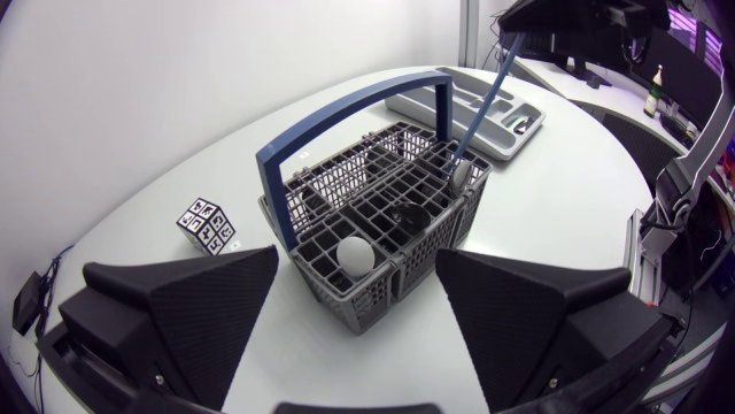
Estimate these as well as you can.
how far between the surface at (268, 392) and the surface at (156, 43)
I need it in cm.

approximately 68.9 centimeters

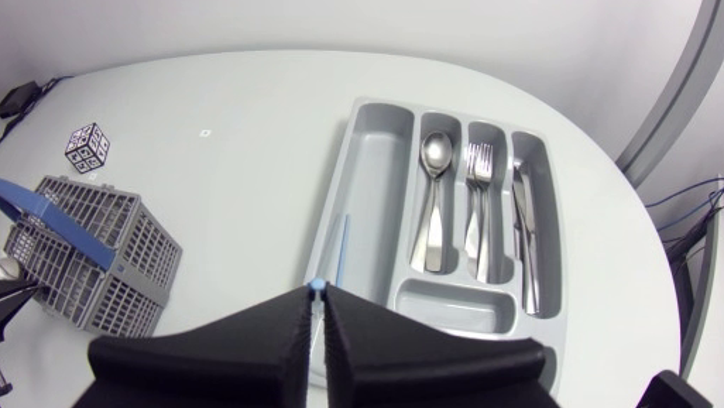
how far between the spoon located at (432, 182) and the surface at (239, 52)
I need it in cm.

approximately 50.7 centimeters

